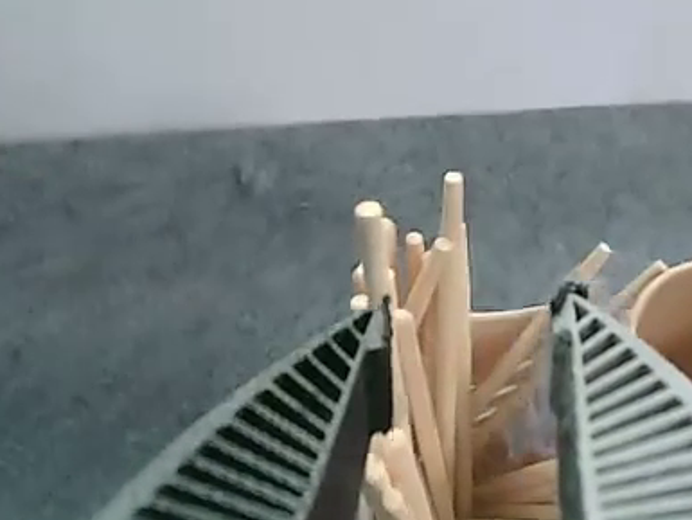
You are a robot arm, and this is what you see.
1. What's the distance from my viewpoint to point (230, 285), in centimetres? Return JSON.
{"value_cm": 43}
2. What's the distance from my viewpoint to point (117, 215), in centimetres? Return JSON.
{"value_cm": 45}
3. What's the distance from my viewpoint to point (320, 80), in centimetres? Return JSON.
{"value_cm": 48}
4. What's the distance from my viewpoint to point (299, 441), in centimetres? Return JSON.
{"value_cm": 10}
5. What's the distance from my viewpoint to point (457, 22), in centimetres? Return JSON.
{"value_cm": 47}
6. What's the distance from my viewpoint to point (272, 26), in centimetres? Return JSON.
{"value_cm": 44}
